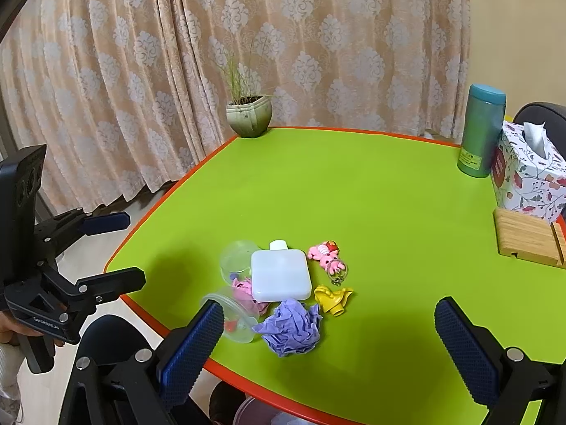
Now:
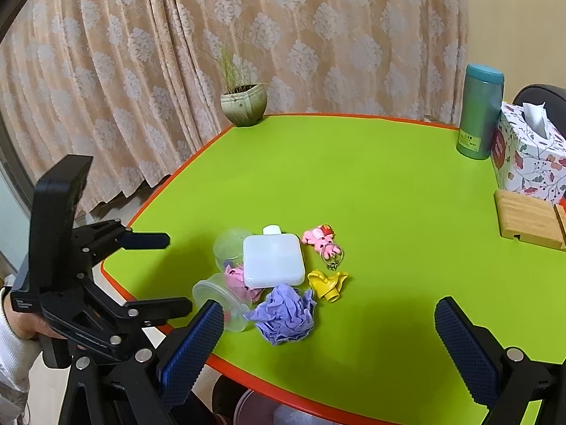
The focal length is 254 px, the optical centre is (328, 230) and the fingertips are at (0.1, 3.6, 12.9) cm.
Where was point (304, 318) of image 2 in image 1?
[311, 331]
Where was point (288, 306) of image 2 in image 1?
[295, 320]
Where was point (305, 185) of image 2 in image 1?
[309, 200]
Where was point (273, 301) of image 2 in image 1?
[280, 315]
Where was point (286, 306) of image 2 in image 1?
[294, 320]
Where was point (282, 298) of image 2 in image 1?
[290, 312]
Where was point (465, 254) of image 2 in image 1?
[464, 270]
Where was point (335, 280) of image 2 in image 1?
[341, 296]
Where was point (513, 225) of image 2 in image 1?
[511, 243]
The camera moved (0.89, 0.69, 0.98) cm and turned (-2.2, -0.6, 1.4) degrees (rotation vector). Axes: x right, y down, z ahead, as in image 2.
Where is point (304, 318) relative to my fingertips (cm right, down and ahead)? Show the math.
Same point in image 1: (311, 331)
Lens distortion: small
With the camera's turn undone = (311, 331) rotated by (2.2, 0.6, -1.4) degrees = (316, 320)
Disparity in x = 316 - 304 = 12 px
Pixels from centre = 316 - 328 = -12 px
Depth = (focal length * move right - pixels from centre * move ahead) / disparity = (254 * 0.89 - (-12) * 0.98) / 12 = (226.06 - (-11.76)) / 12 = 237.82 / 12 = 19.8 cm
Right of the camera: about -1.9 cm
Down from the camera: about 7.1 cm
Offset = (right, down, depth) - fingertips = (-1.9, 7.1, 19.8) - (0.1, 3.6, 12.9) = (-2.0, 3.5, 6.9) cm
Is that point where the fingertips would close? no
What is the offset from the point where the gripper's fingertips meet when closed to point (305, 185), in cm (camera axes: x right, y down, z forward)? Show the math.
Same point in image 1: (309, 200)
Lens distortion: small
With the camera's turn undone = (309, 200) rotated by (2.2, 0.6, -1.4) degrees = (311, 191)
Disparity in x = 311 - 305 = 6 px, too small to triangulate
Estimated depth: about 36.1 cm
Right of the camera = (x - centre x) * depth / focal length = (305 - 328) * 36.1 / 254 = -3.3 cm
Down from the camera = (y - centre y) * depth / focal length = (185 - 230) * 36.1 / 254 = -6.4 cm
Offset = (right, down, depth) - fingertips = (-3.3, -6.4, 36.1) - (0.1, 3.6, 12.9) = (-3.4, -10.0, 23.2) cm
Is that point where the fingertips would close? no
